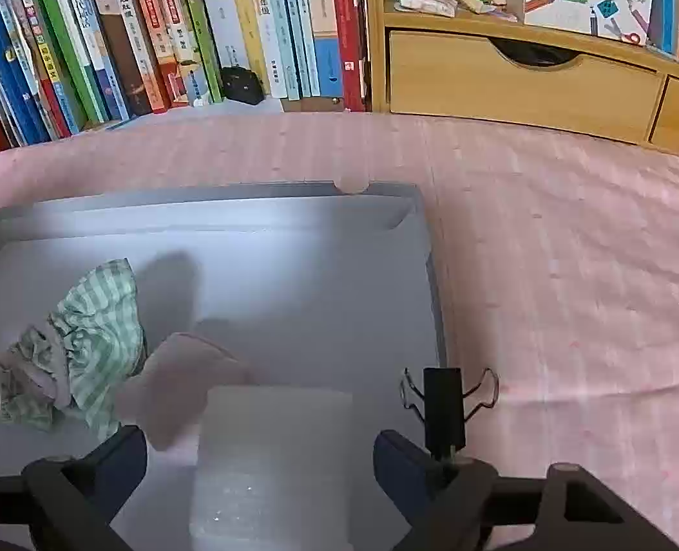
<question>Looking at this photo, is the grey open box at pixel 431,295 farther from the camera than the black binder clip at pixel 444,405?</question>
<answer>yes</answer>
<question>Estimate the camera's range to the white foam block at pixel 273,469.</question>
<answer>128 millimeters</answer>
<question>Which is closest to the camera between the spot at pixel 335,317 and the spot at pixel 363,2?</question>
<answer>the spot at pixel 335,317</answer>
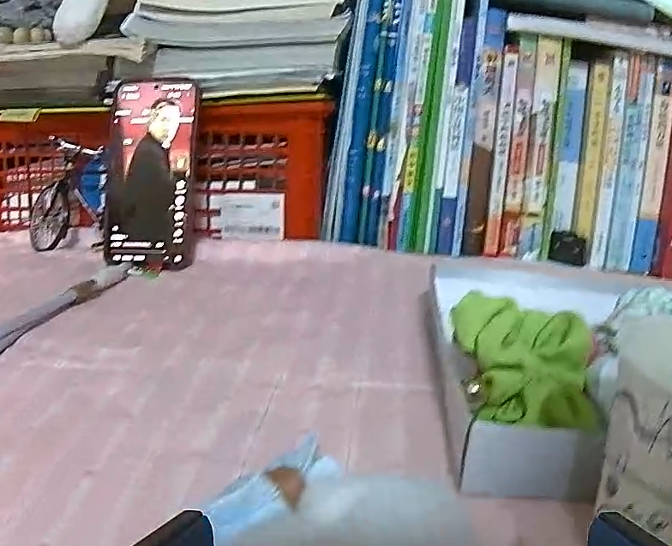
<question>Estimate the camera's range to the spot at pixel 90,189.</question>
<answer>582 millimeters</answer>
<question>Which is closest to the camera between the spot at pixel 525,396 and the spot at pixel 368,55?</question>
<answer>the spot at pixel 525,396</answer>
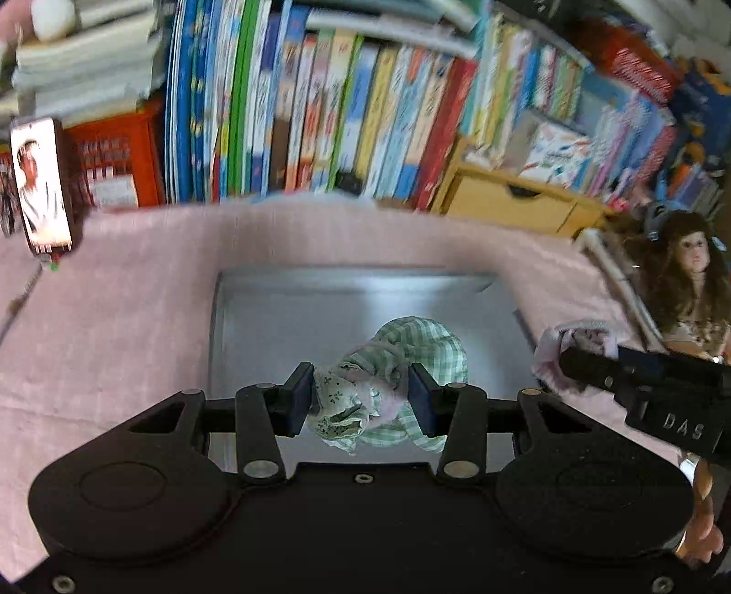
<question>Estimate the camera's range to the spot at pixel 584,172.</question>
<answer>467 millimeters</answer>
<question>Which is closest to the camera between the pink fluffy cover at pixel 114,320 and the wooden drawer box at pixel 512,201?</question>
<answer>the pink fluffy cover</answer>
